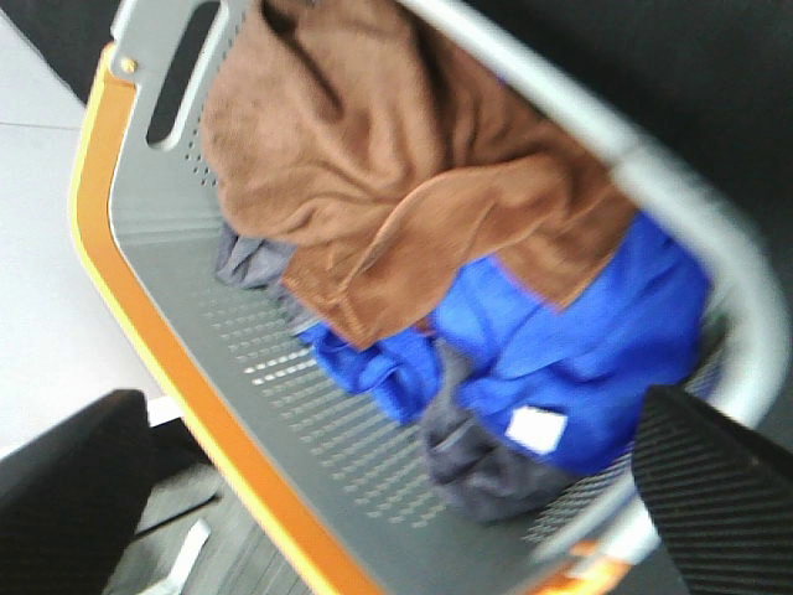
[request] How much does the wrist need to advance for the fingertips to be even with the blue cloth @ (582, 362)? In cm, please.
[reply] 18.1 cm
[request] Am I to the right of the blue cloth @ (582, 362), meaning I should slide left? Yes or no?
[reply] no
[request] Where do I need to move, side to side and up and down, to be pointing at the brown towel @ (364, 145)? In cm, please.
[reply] left by 1.4 cm; up by 1.2 cm
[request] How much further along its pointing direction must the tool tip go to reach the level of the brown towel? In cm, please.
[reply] 27.1 cm
